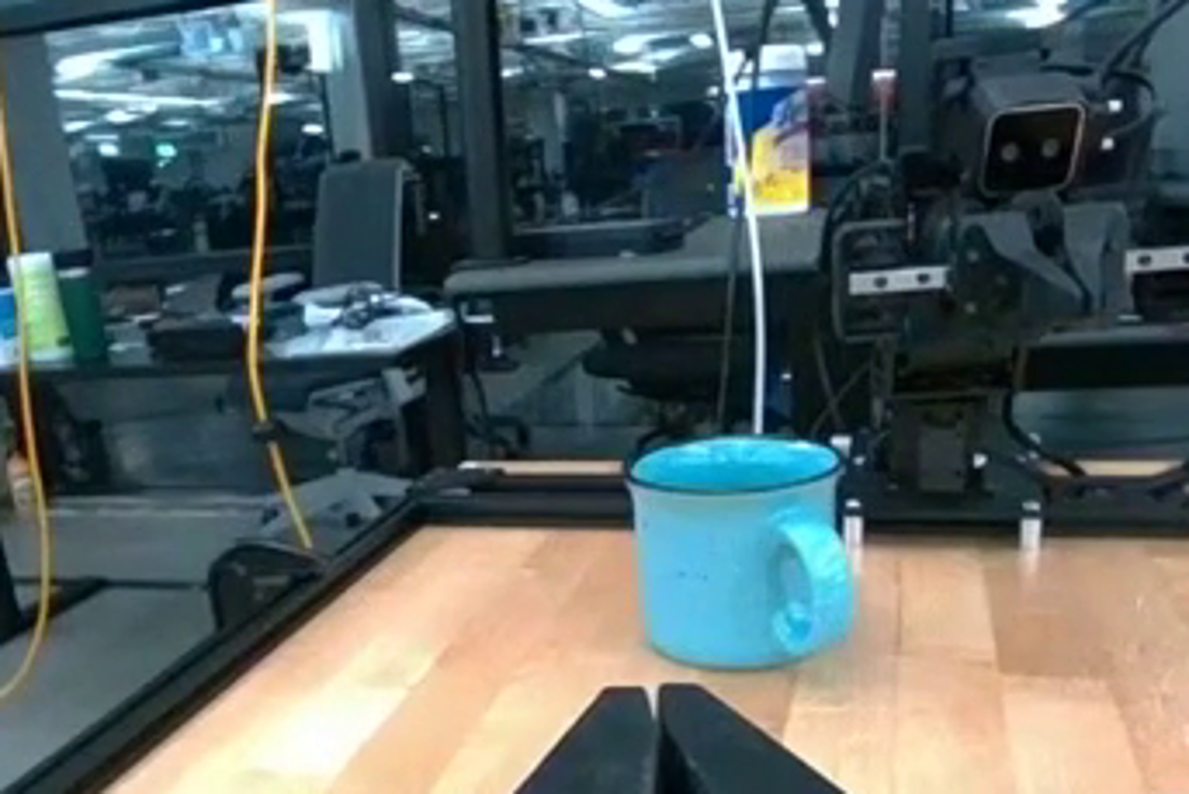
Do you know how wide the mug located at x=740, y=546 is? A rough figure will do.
roughly 10 centimeters
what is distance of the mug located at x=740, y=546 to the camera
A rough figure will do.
About 52 centimeters from the camera.
